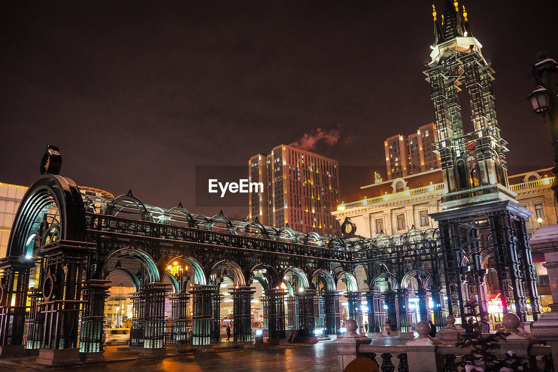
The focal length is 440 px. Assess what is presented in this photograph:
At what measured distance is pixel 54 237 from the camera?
63.1 ft

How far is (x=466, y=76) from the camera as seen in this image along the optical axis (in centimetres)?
3216

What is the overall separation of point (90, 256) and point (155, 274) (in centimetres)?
341

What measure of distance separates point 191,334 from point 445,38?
2843 centimetres

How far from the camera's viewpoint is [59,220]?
2505 centimetres

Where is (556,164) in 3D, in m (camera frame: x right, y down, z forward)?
(5.66, -0.44, 9.05)

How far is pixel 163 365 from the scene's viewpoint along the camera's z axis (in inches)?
655

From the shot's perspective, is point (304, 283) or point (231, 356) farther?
point (304, 283)

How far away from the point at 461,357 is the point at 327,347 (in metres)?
14.8

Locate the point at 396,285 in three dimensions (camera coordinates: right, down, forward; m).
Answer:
(9.44, 8.02, 35.69)

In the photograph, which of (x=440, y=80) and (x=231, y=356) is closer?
(x=231, y=356)

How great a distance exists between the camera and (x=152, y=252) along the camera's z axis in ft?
75.1

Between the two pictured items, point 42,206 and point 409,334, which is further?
point 409,334

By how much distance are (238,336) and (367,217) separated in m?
30.7

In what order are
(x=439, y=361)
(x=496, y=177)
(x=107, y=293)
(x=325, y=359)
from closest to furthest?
(x=439, y=361), (x=325, y=359), (x=107, y=293), (x=496, y=177)

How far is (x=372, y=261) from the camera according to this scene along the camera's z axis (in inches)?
1419

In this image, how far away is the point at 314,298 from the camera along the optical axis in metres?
31.9

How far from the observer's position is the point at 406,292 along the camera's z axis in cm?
3541

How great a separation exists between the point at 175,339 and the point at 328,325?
1193cm

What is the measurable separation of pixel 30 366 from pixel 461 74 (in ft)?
106

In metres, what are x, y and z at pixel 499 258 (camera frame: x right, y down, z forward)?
(13.11, 4.31, 26.42)

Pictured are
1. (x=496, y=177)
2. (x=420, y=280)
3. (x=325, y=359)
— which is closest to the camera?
(x=325, y=359)

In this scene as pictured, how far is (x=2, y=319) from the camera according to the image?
19969 millimetres
